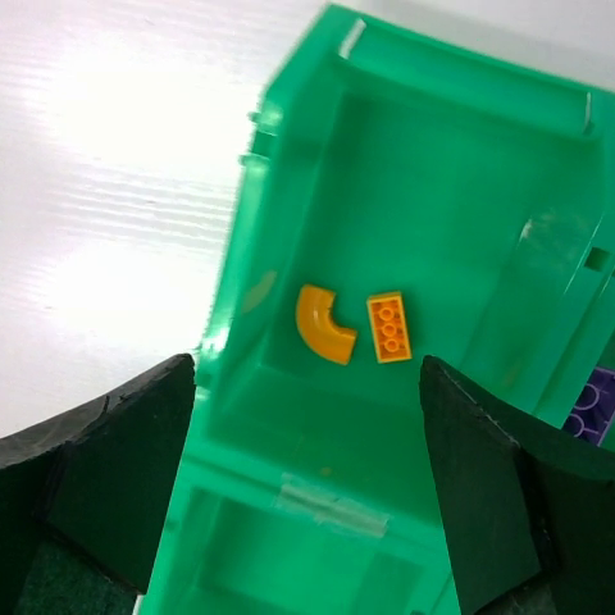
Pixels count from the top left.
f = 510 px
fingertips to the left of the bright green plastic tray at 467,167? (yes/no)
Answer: Yes.
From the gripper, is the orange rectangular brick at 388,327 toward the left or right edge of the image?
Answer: right
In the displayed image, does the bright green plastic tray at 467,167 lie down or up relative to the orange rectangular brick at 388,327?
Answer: up
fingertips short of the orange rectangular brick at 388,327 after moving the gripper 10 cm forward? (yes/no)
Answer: No.
